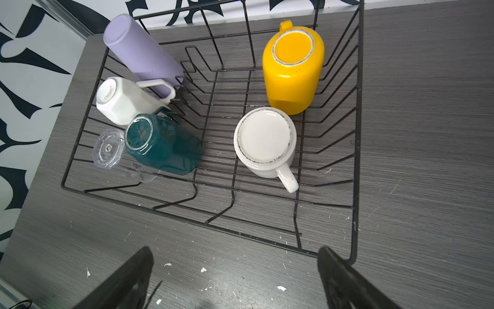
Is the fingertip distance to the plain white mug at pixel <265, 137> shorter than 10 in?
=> yes
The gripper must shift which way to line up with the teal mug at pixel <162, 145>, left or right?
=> left
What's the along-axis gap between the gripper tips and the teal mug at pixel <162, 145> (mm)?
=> about 155 mm
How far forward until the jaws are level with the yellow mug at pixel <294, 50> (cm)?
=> about 19.1 cm
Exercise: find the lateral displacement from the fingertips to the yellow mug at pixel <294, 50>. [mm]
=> right by 70 mm
